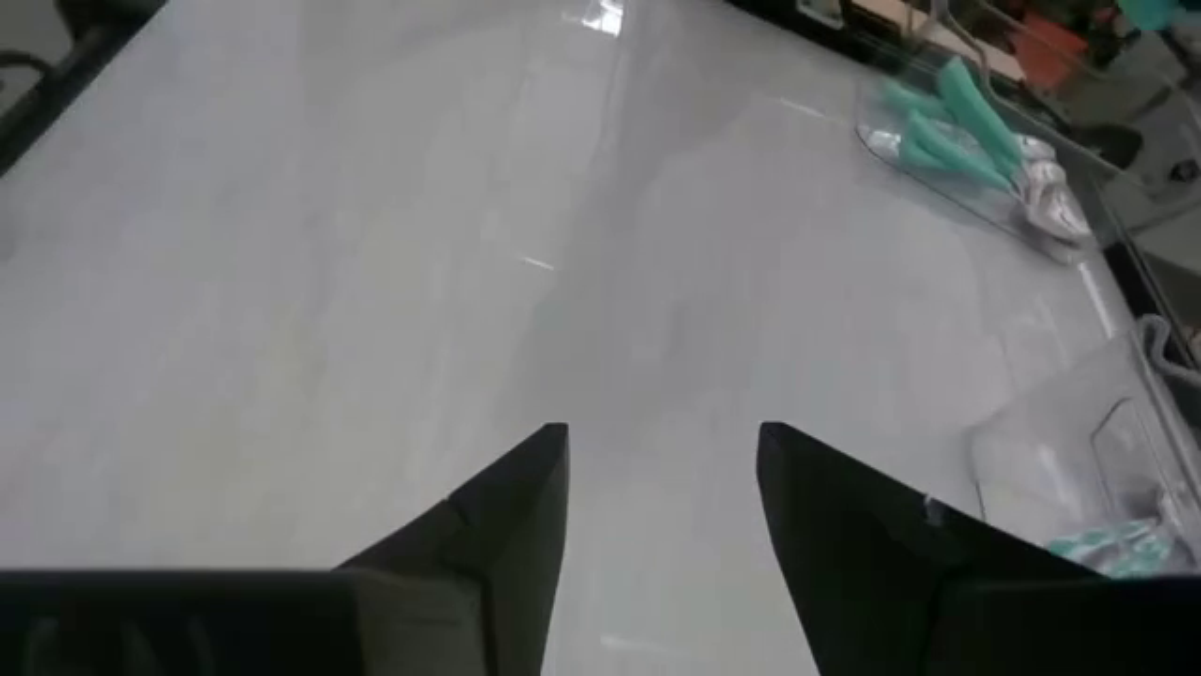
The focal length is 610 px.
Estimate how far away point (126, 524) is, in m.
0.195
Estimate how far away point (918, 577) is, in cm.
6.0
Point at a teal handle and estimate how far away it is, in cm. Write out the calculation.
Position in the image: (965, 102)
Edge pixels: (943, 67), (1016, 172)
Size in the image = sqrt((1016 - 943)^2 + (172 - 67)^2) = 128 px
Real size: about 11.2 cm
Depth = focal length * real size / size in the image = 610 * 11.2 / 128 = 53.4 cm
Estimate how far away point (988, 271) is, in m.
0.462
